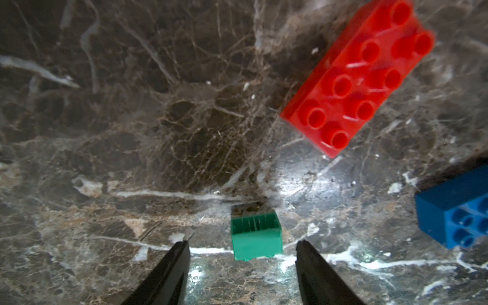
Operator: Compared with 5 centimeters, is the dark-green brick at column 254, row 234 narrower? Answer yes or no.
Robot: Yes
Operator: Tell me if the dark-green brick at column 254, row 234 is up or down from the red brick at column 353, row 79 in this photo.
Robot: down
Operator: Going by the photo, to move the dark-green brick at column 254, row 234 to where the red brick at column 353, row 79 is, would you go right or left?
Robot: right
